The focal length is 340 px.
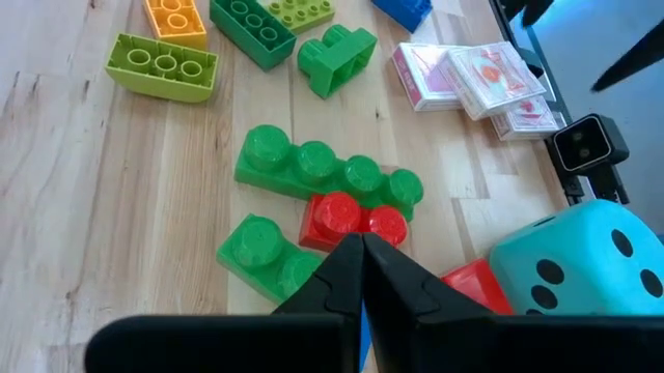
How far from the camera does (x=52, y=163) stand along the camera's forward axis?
0.195 metres

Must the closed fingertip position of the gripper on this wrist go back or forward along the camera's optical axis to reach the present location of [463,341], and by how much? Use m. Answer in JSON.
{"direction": "back", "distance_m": 0.067}

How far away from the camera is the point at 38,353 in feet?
0.525

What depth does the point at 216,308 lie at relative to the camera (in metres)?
0.192

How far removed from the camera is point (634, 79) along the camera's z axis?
2.239 metres

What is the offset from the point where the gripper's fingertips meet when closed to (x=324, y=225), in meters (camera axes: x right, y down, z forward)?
(-0.016, 0.002, 0.091)

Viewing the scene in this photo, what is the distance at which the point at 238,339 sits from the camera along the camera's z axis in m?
0.035

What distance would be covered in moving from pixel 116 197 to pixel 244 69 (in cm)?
13.4

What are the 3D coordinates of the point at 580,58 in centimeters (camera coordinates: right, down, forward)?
(158.1, -84.3, 213.1)

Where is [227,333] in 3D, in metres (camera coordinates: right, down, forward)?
(-0.011, 0.015, 0.035)

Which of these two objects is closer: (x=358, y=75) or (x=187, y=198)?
(x=187, y=198)

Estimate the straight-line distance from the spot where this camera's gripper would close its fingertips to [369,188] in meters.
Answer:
0.110

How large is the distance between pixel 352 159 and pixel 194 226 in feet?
0.355

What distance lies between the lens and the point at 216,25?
0.270m

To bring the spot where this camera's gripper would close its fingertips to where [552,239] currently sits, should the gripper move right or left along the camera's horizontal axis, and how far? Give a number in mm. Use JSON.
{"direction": "right", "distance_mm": 129}

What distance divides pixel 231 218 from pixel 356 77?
17.1 cm

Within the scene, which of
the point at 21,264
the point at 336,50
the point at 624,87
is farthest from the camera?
the point at 624,87

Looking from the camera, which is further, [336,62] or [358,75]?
[358,75]

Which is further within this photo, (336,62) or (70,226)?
(336,62)

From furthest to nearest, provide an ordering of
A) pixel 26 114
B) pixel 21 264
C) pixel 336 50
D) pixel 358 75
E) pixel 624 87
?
1. pixel 624 87
2. pixel 358 75
3. pixel 336 50
4. pixel 26 114
5. pixel 21 264

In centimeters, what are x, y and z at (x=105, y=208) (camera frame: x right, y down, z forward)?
(-13.4, 1.1, 19.4)

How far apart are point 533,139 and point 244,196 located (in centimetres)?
29.8

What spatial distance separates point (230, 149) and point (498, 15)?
1.314 feet

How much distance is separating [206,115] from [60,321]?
0.147 m

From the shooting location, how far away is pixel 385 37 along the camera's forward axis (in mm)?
339

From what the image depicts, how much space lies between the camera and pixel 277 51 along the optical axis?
0.845 ft

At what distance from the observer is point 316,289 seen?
68 millimetres
